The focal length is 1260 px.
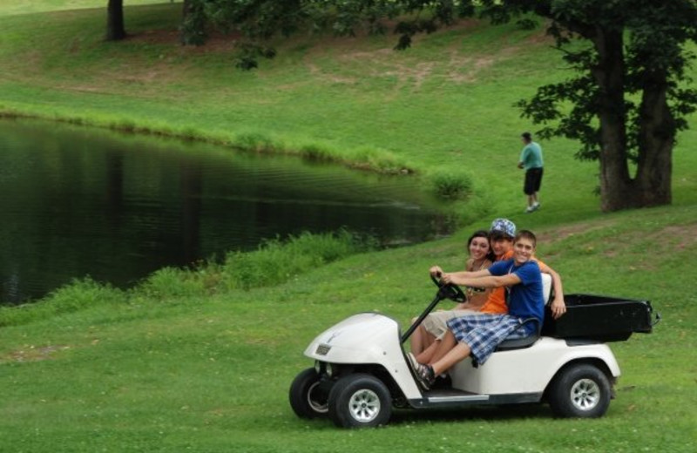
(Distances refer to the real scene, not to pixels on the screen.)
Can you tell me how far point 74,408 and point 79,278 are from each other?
1201 cm

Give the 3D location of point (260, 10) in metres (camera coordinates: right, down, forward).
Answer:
(-1.78, -4.37, 25.52)

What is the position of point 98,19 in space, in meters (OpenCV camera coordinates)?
(-14.18, -11.75, 71.81)

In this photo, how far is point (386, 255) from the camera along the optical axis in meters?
25.0

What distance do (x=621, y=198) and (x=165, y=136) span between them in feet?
86.5

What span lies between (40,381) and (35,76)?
50.0 metres

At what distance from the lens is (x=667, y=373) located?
43.8 feet

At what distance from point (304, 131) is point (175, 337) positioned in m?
32.2

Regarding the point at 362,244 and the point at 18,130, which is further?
the point at 18,130

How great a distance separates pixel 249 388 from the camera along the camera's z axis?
1338 cm

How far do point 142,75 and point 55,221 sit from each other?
30602mm

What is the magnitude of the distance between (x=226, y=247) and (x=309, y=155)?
17.6m

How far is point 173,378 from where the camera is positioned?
14289mm

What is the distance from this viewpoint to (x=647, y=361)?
14242 millimetres

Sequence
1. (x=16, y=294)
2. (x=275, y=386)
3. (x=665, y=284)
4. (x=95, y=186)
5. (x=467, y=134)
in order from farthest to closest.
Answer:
1. (x=467, y=134)
2. (x=95, y=186)
3. (x=16, y=294)
4. (x=665, y=284)
5. (x=275, y=386)

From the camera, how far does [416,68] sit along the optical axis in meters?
55.7

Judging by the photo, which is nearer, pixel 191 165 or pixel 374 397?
pixel 374 397

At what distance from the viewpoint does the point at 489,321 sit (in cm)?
1091

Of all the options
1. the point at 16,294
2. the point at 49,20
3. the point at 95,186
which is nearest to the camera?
the point at 16,294

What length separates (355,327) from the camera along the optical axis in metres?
10.9

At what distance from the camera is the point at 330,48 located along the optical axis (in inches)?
2370

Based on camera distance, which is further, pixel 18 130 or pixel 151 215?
pixel 18 130

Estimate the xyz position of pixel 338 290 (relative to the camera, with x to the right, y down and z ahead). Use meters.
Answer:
(-0.17, 1.07, 21.14)
